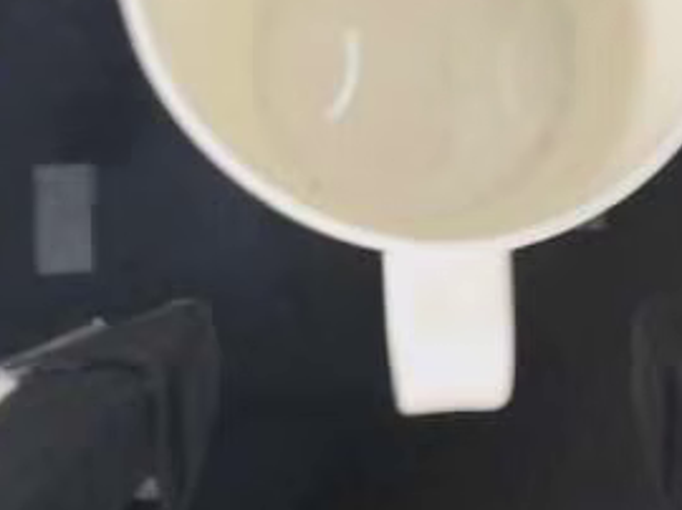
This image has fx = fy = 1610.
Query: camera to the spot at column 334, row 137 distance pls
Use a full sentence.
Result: From the lens, the spot at column 334, row 137 is about 27.9 cm away.
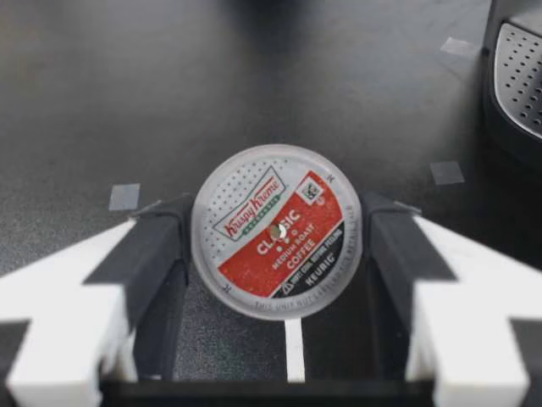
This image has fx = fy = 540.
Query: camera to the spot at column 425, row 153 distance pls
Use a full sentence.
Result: From the lens, the spot at column 425, row 153 is about 36.6 cm away.
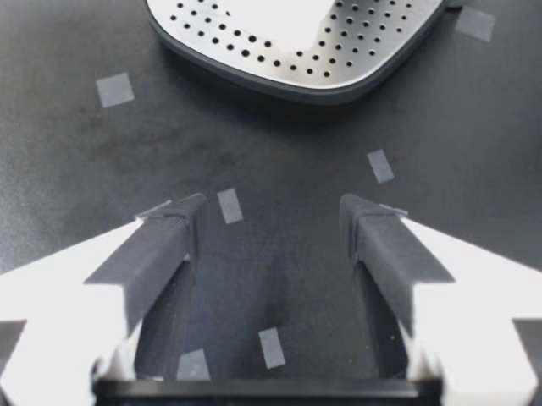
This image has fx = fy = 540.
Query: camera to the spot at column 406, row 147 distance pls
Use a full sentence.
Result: From the lens, the spot at column 406, row 147 is about 31.4 cm away.
